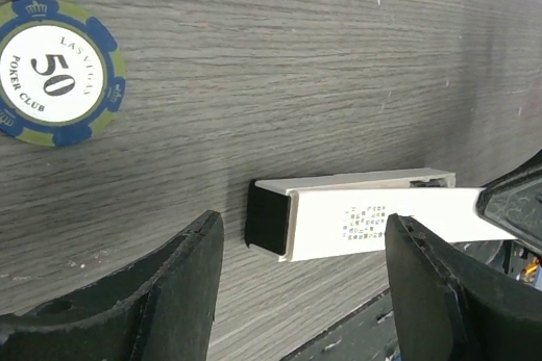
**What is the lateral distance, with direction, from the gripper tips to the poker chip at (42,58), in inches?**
left by 2.8 in

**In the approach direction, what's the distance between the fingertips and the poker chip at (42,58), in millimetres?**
~17 mm

